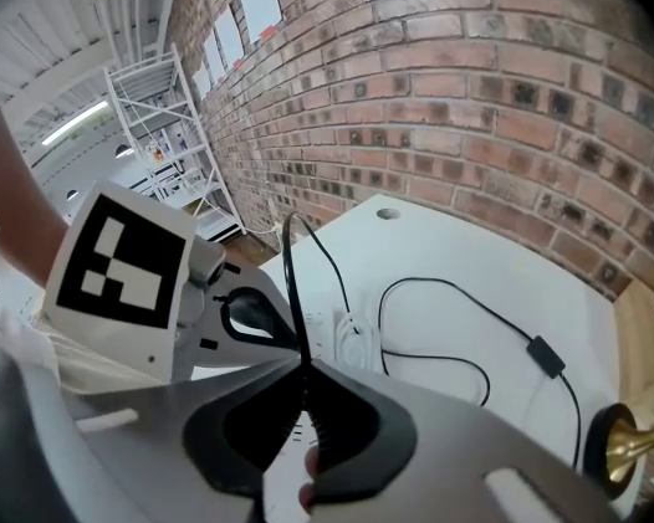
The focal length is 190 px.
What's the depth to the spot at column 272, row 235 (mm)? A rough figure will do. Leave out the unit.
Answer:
1412
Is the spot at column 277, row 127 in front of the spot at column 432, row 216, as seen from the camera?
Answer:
no
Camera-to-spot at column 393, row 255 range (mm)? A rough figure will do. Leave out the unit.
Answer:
343
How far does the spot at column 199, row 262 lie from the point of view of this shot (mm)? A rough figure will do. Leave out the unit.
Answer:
96
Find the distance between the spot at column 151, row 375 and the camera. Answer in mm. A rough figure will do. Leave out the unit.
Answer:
56
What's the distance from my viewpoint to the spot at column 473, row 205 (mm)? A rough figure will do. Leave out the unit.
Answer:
367
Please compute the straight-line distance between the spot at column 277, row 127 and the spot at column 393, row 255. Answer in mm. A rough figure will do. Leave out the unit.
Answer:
720
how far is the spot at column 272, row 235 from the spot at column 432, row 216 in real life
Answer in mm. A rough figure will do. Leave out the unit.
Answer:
1199
